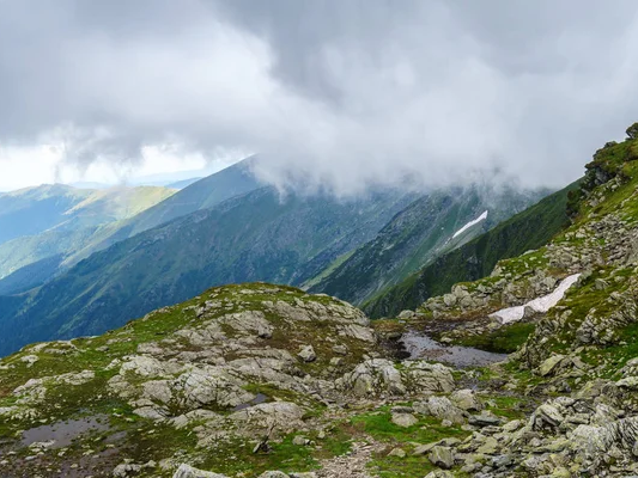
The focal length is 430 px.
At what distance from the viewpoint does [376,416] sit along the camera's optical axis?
4207 centimetres

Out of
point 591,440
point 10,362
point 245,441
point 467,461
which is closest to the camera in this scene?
point 591,440

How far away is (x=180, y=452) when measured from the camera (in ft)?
121

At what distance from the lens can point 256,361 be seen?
72.3 meters

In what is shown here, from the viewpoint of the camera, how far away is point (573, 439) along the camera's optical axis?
74.8 ft

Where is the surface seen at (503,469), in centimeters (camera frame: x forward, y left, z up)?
(2400, -1028, -1286)

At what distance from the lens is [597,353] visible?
48.4 metres

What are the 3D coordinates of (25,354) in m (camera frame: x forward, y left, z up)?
(72.39, 48.93, -19.33)

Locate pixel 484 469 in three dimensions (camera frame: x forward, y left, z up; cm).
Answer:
(2497, -958, -1338)

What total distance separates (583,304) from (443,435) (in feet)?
119

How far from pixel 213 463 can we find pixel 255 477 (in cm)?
535

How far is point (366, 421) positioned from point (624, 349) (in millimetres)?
28582

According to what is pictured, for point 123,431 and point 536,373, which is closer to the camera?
point 123,431

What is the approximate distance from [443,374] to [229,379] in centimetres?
3020

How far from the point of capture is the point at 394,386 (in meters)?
58.6

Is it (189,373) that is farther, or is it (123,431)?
(189,373)

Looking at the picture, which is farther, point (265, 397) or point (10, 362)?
point (10, 362)

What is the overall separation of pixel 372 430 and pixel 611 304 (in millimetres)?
36087

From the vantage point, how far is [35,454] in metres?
39.3

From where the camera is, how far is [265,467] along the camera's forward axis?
32.0 metres

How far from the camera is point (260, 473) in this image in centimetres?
3085

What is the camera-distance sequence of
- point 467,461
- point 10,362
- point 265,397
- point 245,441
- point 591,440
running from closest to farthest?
point 591,440, point 467,461, point 245,441, point 265,397, point 10,362

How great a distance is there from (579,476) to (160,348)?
228 feet
